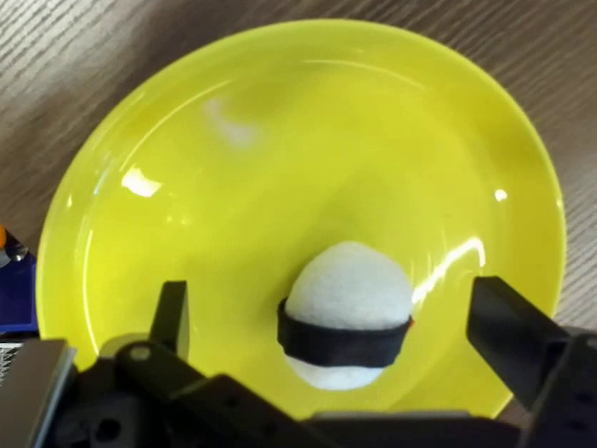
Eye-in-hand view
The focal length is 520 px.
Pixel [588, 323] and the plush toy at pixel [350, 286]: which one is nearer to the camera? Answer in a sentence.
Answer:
It's the plush toy at pixel [350, 286].
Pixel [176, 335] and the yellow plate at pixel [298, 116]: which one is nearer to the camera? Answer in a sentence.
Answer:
It's pixel [176, 335].
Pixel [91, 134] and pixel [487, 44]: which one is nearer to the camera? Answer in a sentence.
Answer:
It's pixel [91, 134].
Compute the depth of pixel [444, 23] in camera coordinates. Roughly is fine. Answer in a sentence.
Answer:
The camera is 18 cm from pixel [444, 23].
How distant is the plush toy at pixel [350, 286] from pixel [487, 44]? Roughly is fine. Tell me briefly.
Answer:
About 10 cm apart.
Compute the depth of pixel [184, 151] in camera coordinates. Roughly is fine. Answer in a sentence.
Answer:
Its depth is about 17 cm.
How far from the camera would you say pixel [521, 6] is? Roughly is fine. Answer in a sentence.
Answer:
Its depth is about 19 cm.
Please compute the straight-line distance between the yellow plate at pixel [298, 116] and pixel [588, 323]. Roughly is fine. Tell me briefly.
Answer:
16 cm
